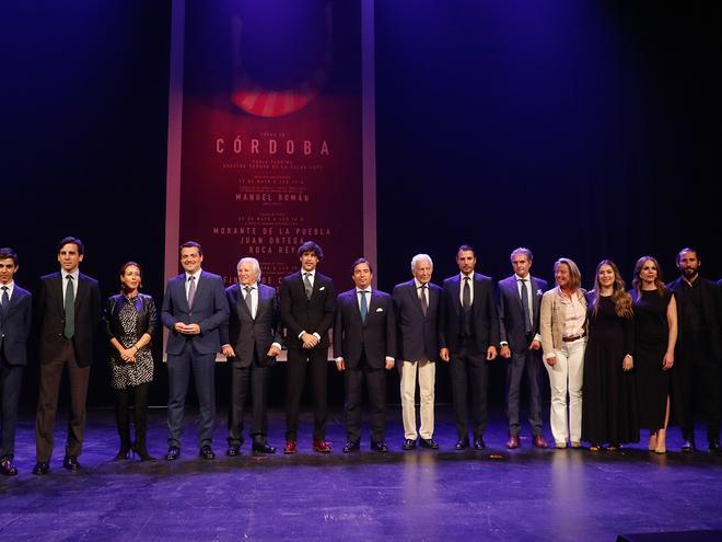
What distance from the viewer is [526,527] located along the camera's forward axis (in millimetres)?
2758

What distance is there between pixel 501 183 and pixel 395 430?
10.7 feet

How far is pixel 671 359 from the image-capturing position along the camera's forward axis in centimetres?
458

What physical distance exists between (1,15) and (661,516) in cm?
734

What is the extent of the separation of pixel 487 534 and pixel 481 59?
231 inches

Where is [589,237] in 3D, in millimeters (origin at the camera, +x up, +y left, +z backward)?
(388, -2606, -7299)

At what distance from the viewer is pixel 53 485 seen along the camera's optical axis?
3.56 metres

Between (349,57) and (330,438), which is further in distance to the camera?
(349,57)

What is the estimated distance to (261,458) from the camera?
428cm

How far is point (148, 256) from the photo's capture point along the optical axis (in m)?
6.72

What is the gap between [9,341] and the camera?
3.87 meters

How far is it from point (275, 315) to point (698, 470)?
9.68ft

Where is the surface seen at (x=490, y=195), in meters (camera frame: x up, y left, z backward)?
(0.86, -1.48, -7.25)

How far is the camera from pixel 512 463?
13.5 ft

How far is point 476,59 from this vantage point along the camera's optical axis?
7.25 meters

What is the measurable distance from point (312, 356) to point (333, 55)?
364 centimetres

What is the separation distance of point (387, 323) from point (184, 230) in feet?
8.88

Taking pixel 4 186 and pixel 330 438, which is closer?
pixel 330 438

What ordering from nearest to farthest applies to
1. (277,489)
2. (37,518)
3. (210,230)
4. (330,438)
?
(37,518)
(277,489)
(330,438)
(210,230)

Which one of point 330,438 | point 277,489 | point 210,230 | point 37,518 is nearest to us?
point 37,518

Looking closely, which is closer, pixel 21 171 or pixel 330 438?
pixel 330 438

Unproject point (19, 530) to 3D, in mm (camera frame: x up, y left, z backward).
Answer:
(-1122, 1480, -2725)

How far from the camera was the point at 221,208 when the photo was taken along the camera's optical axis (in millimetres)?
6443
